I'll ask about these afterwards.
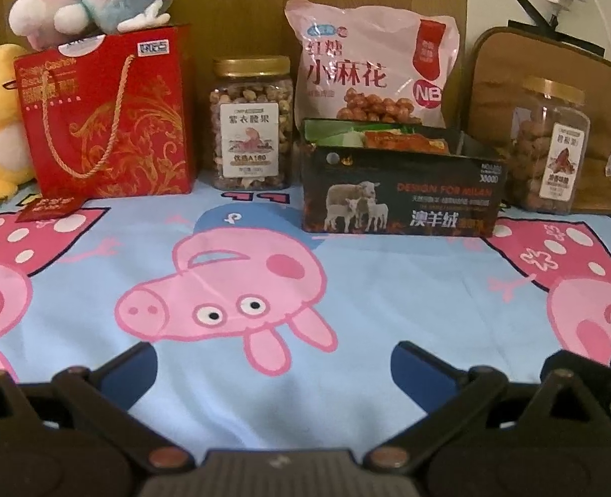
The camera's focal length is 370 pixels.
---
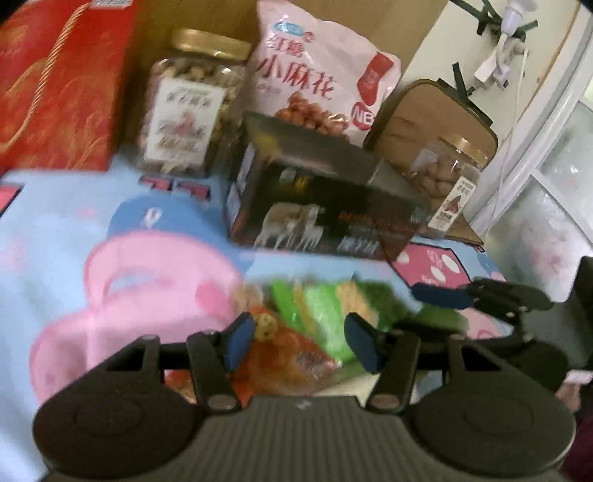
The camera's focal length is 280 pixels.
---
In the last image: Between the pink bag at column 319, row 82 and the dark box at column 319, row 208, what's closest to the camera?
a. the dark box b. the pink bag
a.
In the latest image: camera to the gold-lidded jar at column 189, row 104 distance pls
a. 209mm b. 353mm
a.
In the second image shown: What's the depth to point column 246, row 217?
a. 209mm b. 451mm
a.
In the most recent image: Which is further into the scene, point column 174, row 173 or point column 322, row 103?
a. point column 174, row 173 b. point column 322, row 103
b.
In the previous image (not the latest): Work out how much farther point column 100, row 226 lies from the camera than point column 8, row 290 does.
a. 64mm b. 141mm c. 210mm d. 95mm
d.
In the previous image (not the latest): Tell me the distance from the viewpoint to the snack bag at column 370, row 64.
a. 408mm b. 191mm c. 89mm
a.
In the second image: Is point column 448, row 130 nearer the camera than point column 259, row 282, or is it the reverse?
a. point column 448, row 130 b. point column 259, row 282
b.
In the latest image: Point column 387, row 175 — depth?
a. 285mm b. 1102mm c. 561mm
a.
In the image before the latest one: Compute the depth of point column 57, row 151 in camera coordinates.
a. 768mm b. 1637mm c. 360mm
c.
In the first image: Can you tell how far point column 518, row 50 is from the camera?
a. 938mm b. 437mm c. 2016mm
b.
